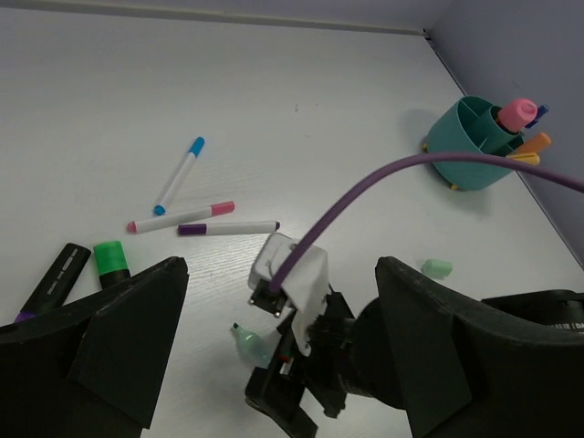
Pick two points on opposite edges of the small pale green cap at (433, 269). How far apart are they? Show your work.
Real size ≈ 4.3 cm
Edge pixels: (421, 266), (450, 273)
Size in the image = √((450 - 421)² + (273 - 266)²) = 30 px
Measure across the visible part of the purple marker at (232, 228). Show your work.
Real size ≈ 12.2 cm
Edge pixels: (178, 230), (279, 227)
Size in the image = √((279 - 178)² + (230 - 227)²) = 101 px
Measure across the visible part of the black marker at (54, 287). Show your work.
Real size ≈ 2.5 cm
Edge pixels: (42, 279), (66, 295)
Size in the image = √((66 - 42)² + (295 - 279)²) = 29 px
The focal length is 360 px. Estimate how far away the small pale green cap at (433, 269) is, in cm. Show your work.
Depth = focal length × real size / size in the image = 360 × 4.3 / 30 = 51.6 cm
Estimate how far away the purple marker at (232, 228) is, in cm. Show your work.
Depth = focal length × real size / size in the image = 360 × 12.2 / 101 = 43.5 cm
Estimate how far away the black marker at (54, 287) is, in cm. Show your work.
Depth = focal length × real size / size in the image = 360 × 2.5 / 29 = 31.0 cm
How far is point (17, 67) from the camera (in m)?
0.411
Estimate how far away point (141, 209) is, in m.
0.395
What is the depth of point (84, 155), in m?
0.397
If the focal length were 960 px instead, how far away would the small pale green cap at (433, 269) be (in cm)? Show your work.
Depth = focal length × real size / size in the image = 960 × 4.3 / 30 = 137.6 cm
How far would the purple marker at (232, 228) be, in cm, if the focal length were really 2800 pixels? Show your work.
Depth = focal length × real size / size in the image = 2800 × 12.2 / 101 = 338.2 cm
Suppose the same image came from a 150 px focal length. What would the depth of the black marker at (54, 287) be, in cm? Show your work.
Depth = focal length × real size / size in the image = 150 × 2.5 / 29 = 12.9 cm
